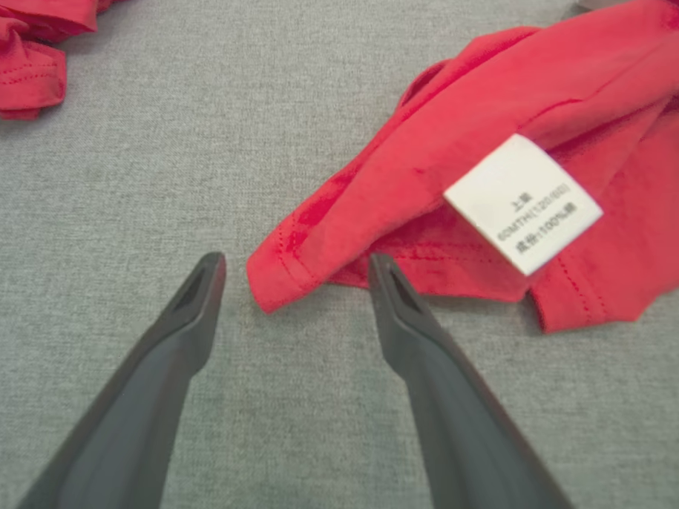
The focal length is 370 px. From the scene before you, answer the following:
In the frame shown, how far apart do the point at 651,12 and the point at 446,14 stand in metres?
0.092

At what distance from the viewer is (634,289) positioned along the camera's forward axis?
0.427ft

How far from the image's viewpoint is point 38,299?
0.118 m

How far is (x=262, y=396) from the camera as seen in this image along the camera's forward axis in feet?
0.387

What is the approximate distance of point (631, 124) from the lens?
0.126 meters

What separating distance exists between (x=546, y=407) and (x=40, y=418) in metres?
0.167

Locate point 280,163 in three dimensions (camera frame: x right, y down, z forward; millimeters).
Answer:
(-25, -39, 151)

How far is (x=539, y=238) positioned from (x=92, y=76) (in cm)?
21.0

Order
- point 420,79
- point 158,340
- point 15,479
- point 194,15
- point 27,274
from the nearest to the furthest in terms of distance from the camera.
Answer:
point 158,340 < point 15,479 < point 27,274 < point 420,79 < point 194,15

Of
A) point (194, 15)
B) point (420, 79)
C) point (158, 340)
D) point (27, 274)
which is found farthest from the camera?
point (194, 15)

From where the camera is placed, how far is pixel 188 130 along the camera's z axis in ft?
0.507

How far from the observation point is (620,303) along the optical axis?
0.128 m

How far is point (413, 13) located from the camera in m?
0.206

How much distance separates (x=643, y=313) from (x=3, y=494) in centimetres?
22.6

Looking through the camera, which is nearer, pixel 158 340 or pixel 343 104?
pixel 158 340

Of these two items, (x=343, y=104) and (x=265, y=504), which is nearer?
(x=265, y=504)

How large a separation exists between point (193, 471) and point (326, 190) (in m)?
0.102

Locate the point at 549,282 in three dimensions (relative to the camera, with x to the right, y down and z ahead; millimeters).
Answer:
(69, 9, 129)

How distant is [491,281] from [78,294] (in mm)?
146

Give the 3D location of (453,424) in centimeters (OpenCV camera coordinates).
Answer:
(1.9, 2.9, 6.6)

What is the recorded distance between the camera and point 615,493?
123 mm

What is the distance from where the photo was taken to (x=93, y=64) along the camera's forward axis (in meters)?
0.171

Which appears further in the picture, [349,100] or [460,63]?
[349,100]
